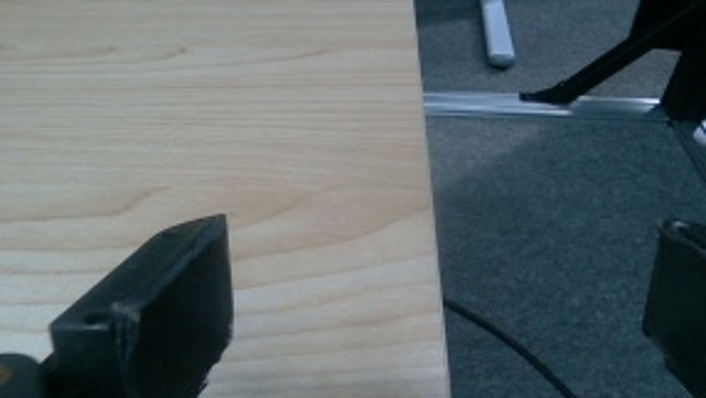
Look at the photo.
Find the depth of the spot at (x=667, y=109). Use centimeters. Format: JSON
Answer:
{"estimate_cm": 116.9}
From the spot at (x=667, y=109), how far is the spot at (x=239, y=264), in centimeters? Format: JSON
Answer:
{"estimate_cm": 127.3}
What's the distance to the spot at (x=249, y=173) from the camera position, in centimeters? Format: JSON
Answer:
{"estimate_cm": 18.9}
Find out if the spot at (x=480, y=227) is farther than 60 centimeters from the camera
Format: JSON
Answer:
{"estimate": true}
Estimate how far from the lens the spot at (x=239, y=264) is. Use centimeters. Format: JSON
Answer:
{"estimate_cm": 16.0}
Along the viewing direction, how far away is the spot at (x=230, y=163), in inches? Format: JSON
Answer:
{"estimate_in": 7.6}
